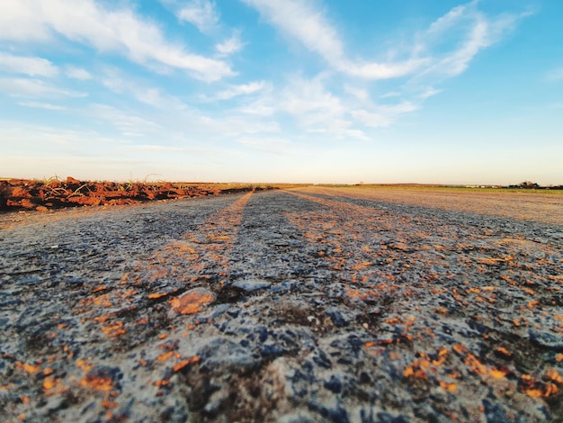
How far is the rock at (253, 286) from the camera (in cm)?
21.5
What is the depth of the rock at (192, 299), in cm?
18.9
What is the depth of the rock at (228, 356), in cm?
13.9
